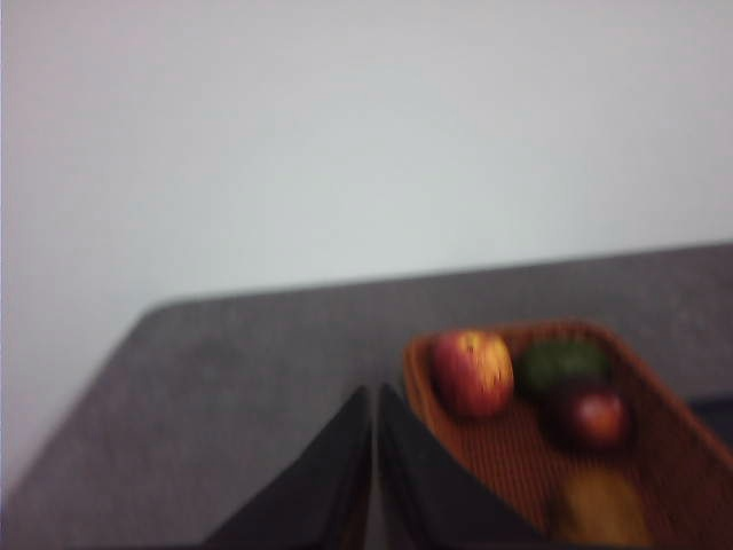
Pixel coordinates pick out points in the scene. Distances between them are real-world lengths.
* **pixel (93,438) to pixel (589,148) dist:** 69.8 centimeters.
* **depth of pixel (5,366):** 76.4 centimeters.
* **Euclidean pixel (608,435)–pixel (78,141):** 67.2 centimeters.
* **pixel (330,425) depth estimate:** 10.1 centimeters.
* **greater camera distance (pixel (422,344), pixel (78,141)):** Pixel (78,141).
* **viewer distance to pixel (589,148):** 73.2 centimeters.
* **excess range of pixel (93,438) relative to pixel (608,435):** 11.5 centimeters.
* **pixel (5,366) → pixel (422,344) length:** 65.3 centimeters.
